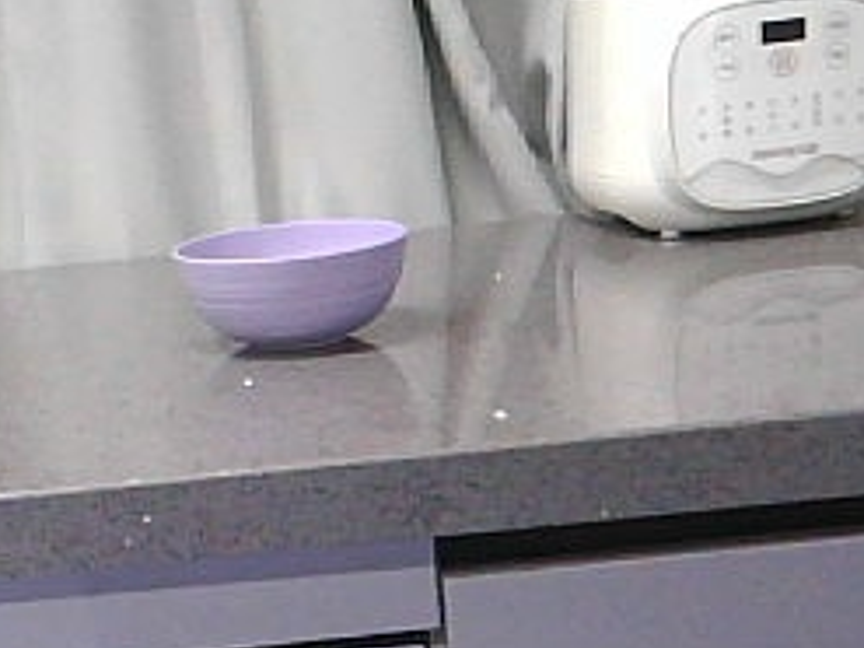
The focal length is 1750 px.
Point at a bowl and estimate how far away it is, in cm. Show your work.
Location: (281, 281)
Endpoints: (194, 296), (395, 274)
Size in the image = sqrt((395 - 194)**2 + (296 - 274)**2) = 202 px
Real size ~ 11.1 cm
Depth = focal length * real size / size in the image = 1750 * 11.1 / 202 = 96.2 cm
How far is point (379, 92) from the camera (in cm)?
135.1
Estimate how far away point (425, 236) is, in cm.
134.9
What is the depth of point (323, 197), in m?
1.39
